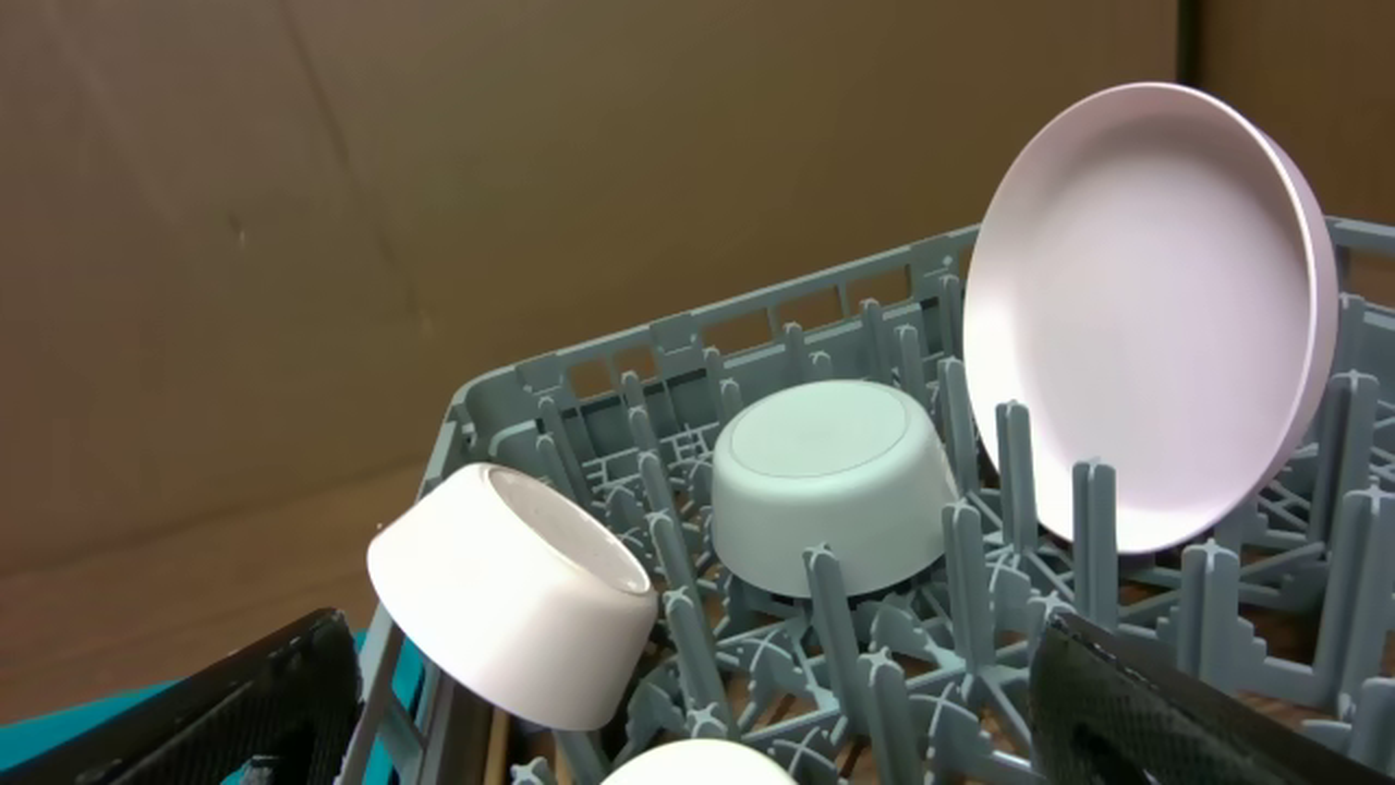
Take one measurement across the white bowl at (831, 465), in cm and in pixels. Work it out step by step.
Physical size ≈ 10.1 cm
Edge pixels: (713, 489), (955, 489)
Size in the image = 955 − 713 = 242 px
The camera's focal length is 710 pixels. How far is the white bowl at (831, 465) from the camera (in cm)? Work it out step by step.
Depth = focal length × physical size / size in the image = 710 × 10.1 / 242 = 29.6 cm
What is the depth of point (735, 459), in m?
0.311
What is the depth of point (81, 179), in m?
0.510
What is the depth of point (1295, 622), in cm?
27.8
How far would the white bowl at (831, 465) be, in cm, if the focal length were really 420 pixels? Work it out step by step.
Depth = focal length × physical size / size in the image = 420 × 10.1 / 242 = 17.5 cm
